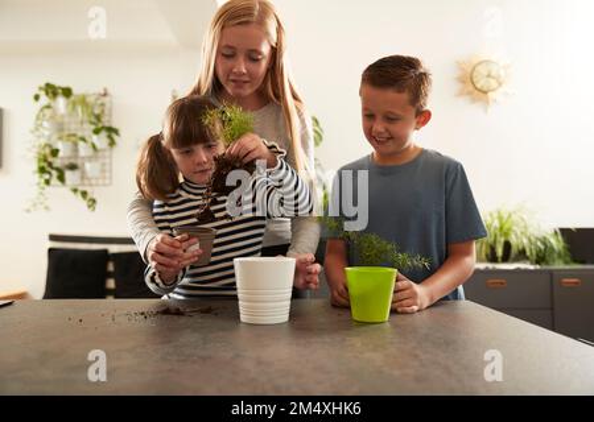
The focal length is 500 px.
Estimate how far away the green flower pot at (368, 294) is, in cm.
82.0
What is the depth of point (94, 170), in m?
3.559
